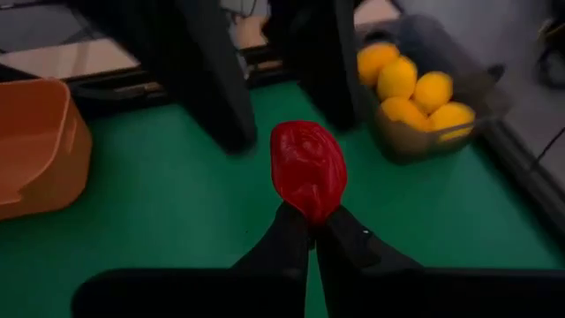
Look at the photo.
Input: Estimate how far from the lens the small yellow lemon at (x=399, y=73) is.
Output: 14.5 in.
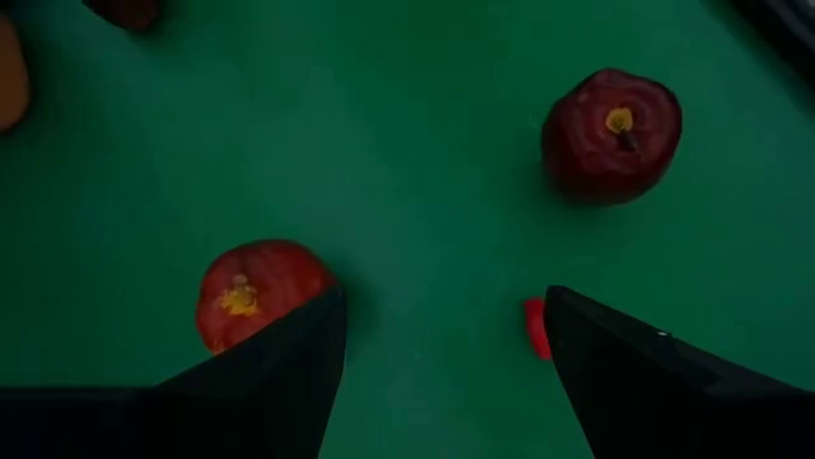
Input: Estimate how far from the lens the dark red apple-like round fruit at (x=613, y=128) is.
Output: 8.1 in.
